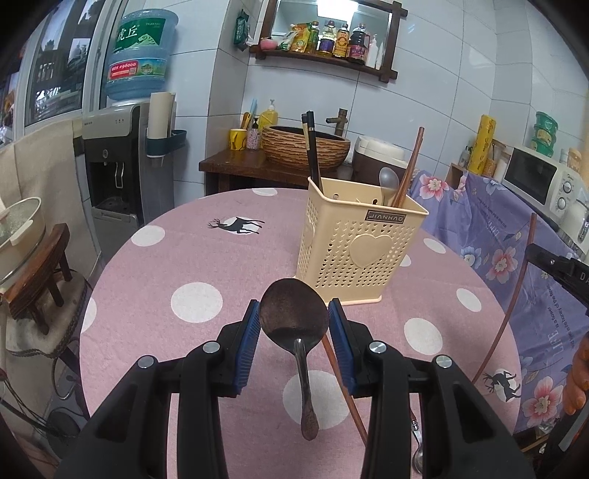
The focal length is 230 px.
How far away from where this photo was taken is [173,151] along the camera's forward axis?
845 millimetres

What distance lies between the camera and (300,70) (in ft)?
3.073

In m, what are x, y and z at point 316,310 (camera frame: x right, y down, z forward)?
(0.011, 0.033, 0.117)

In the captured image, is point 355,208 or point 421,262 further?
point 421,262

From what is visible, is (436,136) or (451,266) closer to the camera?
(451,266)

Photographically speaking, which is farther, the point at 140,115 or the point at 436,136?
the point at 436,136

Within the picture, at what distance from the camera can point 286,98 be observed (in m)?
1.034

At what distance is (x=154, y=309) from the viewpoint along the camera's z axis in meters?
0.245

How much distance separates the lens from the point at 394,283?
37.2cm

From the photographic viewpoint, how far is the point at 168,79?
2.141 ft

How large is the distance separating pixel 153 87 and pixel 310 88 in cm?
79.0

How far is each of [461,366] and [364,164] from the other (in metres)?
0.715

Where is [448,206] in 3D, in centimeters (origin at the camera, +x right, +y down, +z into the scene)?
(62.7, -16.5, 75.9)

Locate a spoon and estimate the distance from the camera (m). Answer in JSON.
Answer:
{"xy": [293, 319], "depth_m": 0.114}

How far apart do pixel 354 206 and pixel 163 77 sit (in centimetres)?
93.7

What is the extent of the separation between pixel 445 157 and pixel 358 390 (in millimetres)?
1503

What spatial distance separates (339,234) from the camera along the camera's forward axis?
0.235 m

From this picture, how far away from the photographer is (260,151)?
1.055m
